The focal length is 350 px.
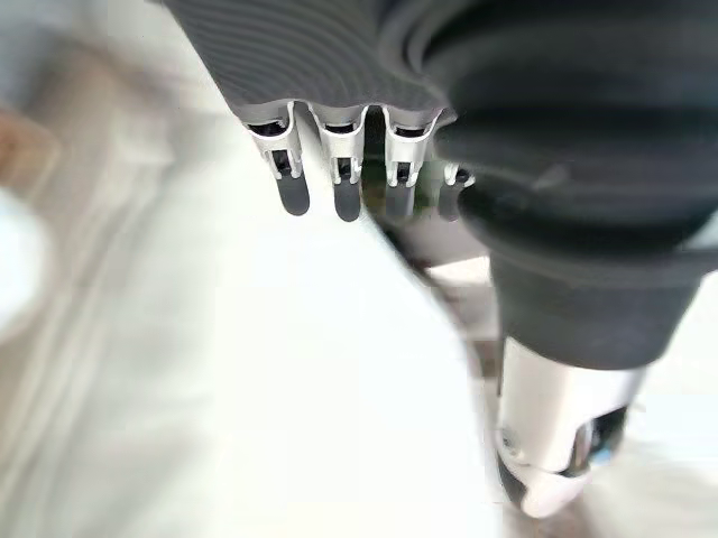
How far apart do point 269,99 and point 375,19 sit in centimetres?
4.1

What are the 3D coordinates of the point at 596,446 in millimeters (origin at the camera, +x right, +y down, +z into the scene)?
(47, 32, 70)

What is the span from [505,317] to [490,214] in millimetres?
21

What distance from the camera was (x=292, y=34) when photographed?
0.220ft

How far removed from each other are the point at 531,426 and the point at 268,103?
4.33 inches

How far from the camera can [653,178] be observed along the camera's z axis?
42 millimetres

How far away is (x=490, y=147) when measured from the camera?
0.178 ft

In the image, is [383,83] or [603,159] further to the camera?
[383,83]

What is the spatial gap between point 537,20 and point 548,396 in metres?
0.062

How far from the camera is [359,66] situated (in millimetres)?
70

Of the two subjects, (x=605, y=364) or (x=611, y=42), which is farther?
(x=605, y=364)

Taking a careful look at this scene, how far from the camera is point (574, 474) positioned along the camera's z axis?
7.6cm

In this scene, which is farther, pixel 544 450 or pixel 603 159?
pixel 544 450

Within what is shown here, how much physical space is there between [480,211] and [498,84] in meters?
0.020

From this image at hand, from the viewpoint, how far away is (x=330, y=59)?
0.070 meters

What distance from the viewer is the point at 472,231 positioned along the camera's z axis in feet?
0.214

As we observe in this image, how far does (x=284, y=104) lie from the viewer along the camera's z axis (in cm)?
11.1

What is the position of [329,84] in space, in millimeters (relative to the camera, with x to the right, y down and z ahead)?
(-8, -46, 78)

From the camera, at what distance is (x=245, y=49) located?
7.3cm

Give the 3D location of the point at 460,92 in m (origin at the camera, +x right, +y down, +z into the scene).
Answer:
(0.016, -0.032, 0.057)

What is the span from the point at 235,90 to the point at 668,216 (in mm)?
93
